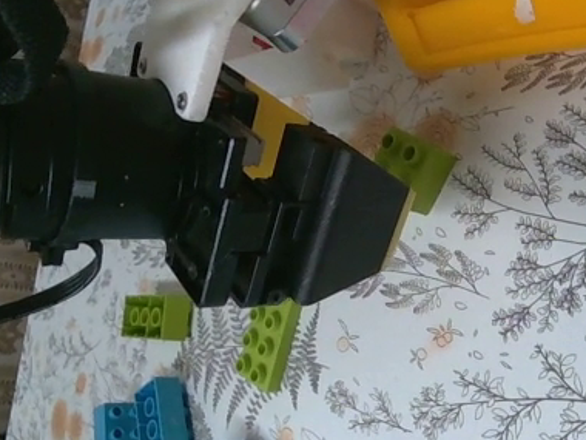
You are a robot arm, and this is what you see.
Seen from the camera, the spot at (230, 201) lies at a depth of 0.188 metres.
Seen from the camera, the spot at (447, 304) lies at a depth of 0.271 metres.
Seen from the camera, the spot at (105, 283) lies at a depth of 0.559 metres.
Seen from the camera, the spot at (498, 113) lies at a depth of 0.270 metres.
